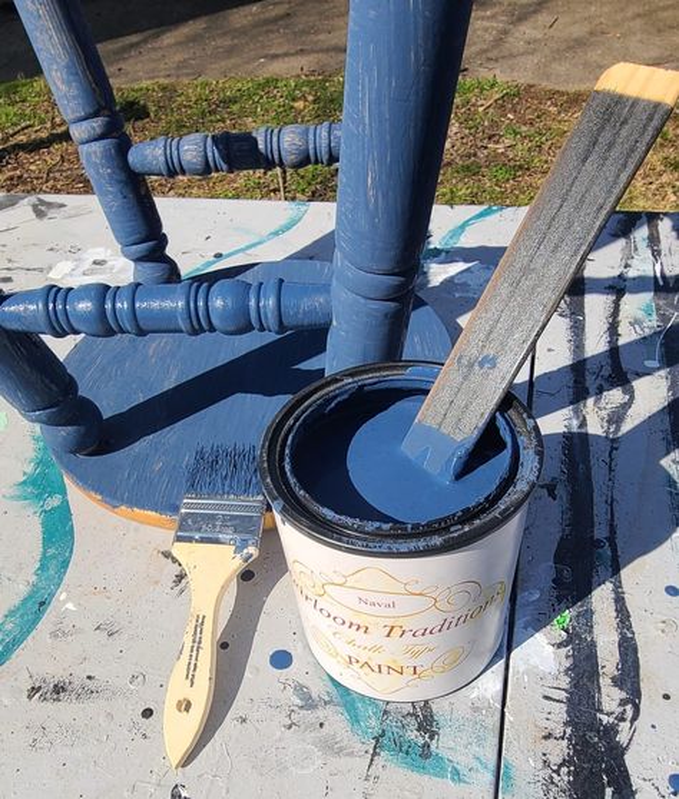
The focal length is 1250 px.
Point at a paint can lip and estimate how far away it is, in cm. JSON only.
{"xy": [394, 533], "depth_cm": 47.9}
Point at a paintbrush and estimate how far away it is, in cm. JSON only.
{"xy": [209, 576], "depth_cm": 59.8}
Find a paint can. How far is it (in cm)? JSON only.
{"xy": [397, 564], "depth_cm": 48.3}
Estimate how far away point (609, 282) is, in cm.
80.2
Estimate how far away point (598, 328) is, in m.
0.765
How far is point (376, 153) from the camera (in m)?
0.509
